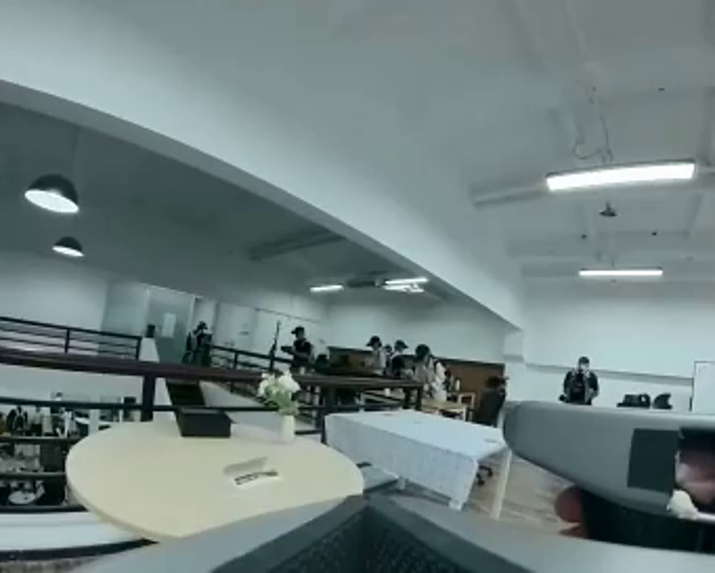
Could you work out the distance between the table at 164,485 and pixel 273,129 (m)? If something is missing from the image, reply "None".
1.99 meters
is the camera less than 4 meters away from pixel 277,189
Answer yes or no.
Yes
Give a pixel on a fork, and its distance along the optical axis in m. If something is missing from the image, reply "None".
None
